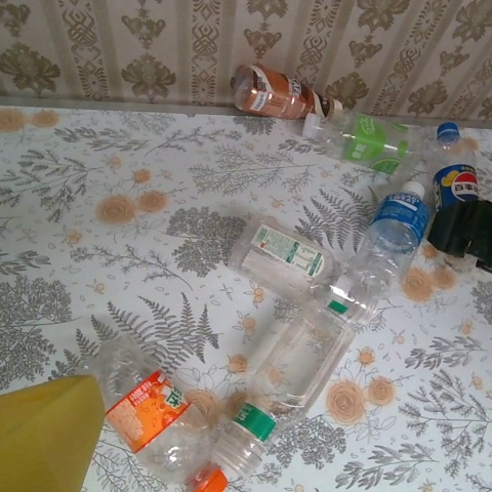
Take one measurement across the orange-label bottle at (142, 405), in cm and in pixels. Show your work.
True span ~ 4.0 cm
Edges: (131, 391), (163, 430)
Span in the image = sqrt((163 - 131)**2 + (430 - 391)**2) = 50 px
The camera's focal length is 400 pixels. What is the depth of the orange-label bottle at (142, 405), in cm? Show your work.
Distance from the camera = focal length * true span / span in the image = 400 * 4.0 / 50 = 32.0 cm
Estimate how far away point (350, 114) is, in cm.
53.5
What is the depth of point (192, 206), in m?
0.476
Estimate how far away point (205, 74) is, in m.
0.537
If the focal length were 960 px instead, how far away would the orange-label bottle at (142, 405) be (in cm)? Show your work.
Distance from the camera = focal length * true span / span in the image = 960 * 4.0 / 50 = 76.8 cm
